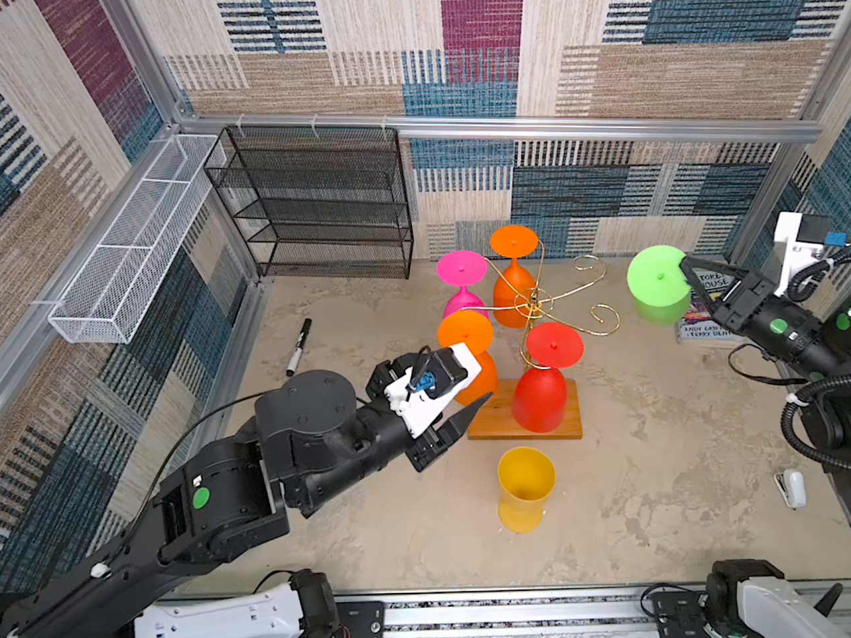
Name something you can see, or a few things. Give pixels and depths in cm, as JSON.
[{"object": "yellow plastic wine glass", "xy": [526, 476], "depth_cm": 79.3}, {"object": "black wire shelf", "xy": [304, 201], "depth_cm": 112.9}, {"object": "white mesh basket", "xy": [126, 268], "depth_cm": 75.2}, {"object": "pink plastic wine glass", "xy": [463, 269], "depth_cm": 75.4}]
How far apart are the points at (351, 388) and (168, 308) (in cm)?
72.9
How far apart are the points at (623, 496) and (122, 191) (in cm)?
97.2
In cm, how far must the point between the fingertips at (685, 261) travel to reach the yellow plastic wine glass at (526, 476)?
41.1
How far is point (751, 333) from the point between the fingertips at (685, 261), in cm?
11.2
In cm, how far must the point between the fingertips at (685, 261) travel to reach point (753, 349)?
12.4
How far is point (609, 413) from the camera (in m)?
0.980
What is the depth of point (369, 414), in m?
0.452
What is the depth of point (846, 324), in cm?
45.3
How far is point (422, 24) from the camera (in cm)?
83.7
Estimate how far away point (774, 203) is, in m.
1.114
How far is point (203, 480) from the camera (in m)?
0.385
